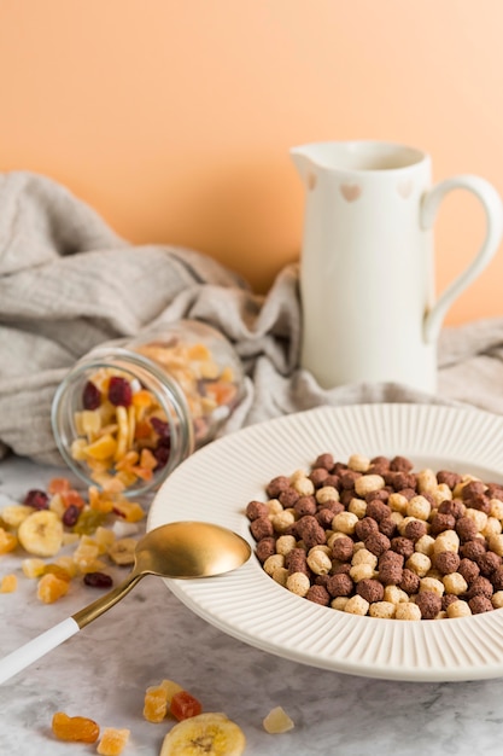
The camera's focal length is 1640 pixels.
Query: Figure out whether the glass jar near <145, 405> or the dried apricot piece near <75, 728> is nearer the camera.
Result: the dried apricot piece
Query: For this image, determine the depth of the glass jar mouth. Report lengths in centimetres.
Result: 91.9 centimeters
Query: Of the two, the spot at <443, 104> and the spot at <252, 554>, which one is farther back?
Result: the spot at <443, 104>
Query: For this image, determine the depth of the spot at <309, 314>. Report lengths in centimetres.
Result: 101.1 centimeters
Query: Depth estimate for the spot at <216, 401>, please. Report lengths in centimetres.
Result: 97.3 centimeters
